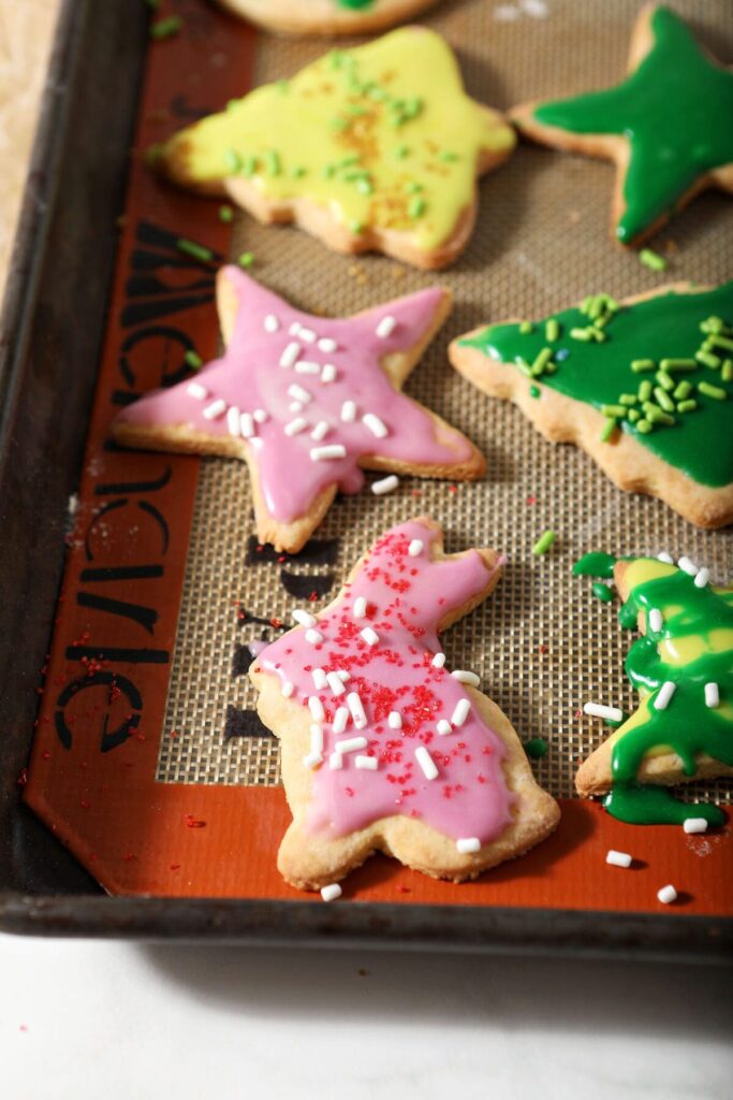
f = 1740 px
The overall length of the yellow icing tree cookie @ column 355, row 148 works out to 7.8 centimeters.
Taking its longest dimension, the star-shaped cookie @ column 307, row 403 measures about 6.9 centimeters.
